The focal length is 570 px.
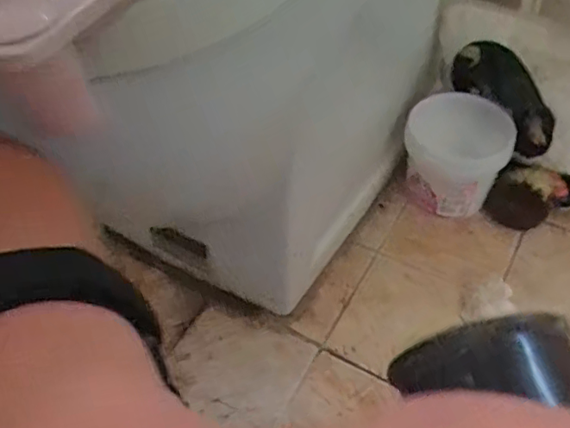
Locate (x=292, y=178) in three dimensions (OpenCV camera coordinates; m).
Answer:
(0.009, -0.039, 0.628)

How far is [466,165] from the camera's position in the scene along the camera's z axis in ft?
2.250

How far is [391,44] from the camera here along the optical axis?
688 millimetres

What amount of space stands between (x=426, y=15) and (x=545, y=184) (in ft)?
0.836

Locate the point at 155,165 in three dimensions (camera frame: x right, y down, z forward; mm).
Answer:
(-116, -44, 515)

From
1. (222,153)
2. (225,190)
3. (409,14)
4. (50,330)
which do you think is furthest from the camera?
(409,14)

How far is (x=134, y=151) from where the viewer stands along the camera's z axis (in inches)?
18.78

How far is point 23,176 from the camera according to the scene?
10.62 inches

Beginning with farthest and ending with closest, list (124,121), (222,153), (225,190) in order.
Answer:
(225,190) > (222,153) > (124,121)

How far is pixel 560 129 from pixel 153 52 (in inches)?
18.99

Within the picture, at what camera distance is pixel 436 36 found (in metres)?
0.745

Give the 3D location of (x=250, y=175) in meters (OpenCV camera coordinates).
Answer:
(-0.036, -0.040, 0.595)

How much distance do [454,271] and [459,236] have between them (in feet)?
0.146

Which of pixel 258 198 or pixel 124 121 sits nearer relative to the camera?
pixel 124 121

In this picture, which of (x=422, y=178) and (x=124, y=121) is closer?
(x=124, y=121)

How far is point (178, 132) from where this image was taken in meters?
0.473

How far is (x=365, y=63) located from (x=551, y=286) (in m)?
0.341

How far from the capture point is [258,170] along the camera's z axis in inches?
23.30

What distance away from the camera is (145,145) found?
47.8cm

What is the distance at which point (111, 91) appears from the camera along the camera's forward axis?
352 mm

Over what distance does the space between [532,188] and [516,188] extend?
18 mm

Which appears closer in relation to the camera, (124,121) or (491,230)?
(124,121)

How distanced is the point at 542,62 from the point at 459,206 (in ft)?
0.658
